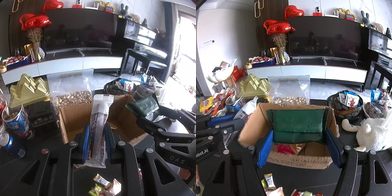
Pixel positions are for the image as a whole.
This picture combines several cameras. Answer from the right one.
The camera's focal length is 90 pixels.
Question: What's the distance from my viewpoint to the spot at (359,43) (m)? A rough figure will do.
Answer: 1.06 metres.

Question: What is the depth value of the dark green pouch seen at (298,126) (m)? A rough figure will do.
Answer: 0.11 metres.

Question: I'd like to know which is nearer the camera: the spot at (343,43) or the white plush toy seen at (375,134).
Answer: The white plush toy seen at (375,134).

